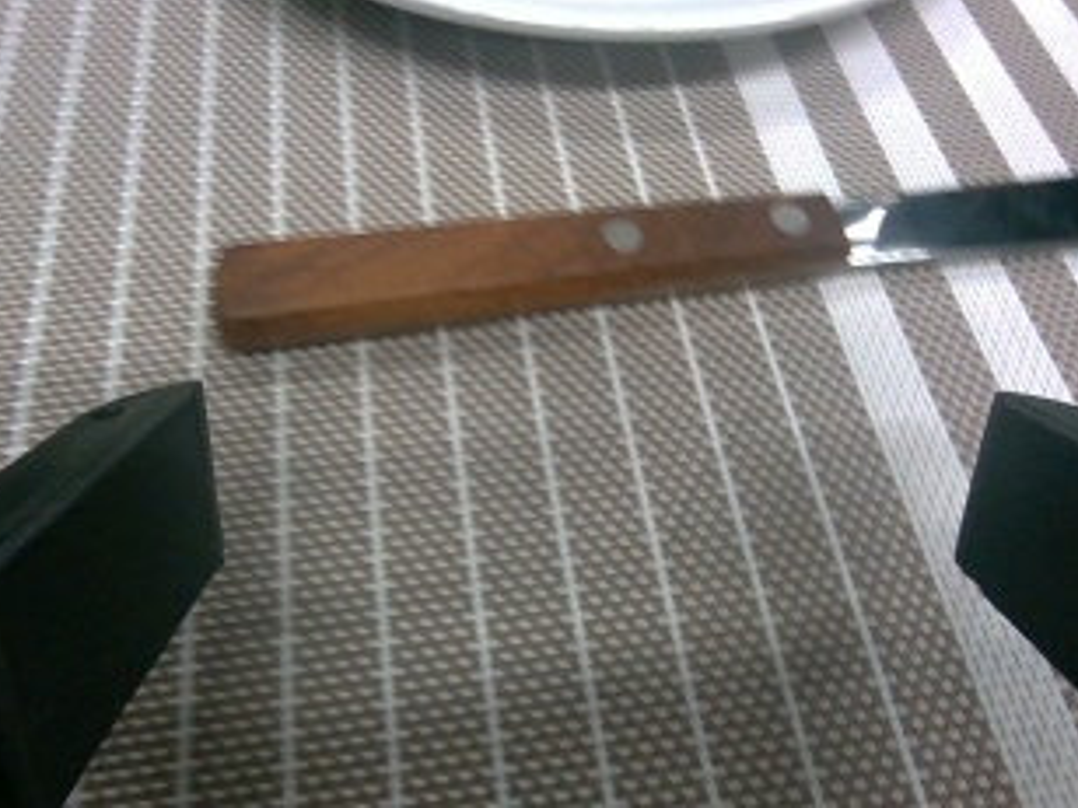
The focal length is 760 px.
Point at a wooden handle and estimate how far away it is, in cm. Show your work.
Location: (313, 292)
Edge pixels: (219, 301), (842, 232)
Span in the image = √((842 - 219)² + (301 - 232)²) = 627 px
Real span ≈ 10.0 cm
Distance from the camera = focal length · real span / span in the image = 760 · 10.0 / 627 = 12.1 cm
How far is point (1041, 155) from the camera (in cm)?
14.3
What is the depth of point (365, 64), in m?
0.148
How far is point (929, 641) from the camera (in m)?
0.102
